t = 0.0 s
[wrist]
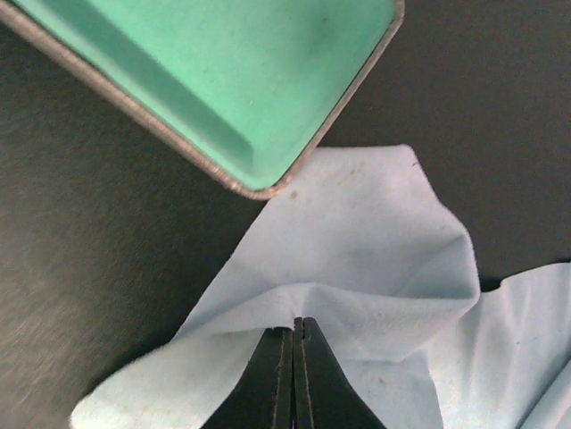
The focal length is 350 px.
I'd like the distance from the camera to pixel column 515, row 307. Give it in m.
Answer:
0.138
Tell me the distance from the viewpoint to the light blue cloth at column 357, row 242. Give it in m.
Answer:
0.110
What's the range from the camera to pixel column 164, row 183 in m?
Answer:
0.092
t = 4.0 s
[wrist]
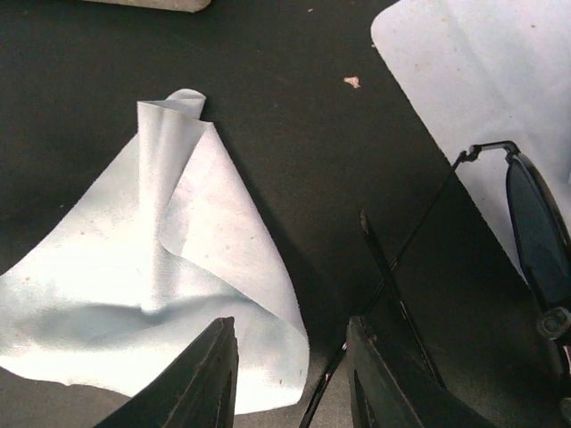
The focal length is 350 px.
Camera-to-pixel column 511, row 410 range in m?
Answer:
0.128
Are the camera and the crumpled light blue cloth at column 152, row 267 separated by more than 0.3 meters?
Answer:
No.
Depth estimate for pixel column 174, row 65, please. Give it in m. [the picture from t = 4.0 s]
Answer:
0.153
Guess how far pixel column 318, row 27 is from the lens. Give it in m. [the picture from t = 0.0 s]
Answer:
0.097
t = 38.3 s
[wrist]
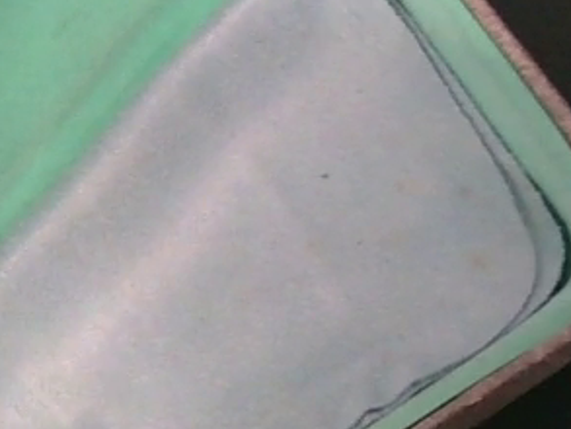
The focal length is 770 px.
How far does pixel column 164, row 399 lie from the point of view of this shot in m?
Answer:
0.120
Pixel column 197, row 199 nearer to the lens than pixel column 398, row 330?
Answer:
No.
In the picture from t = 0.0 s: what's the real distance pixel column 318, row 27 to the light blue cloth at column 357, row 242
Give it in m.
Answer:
0.064
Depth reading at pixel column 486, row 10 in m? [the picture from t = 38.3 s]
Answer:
0.081
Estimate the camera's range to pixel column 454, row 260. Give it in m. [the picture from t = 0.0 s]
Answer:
0.116
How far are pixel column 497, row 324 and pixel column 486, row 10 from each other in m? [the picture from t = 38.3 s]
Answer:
0.034
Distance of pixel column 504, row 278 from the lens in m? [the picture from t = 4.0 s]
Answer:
0.131
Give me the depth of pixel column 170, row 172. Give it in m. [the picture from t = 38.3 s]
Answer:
0.113
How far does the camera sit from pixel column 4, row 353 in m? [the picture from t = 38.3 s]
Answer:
0.130
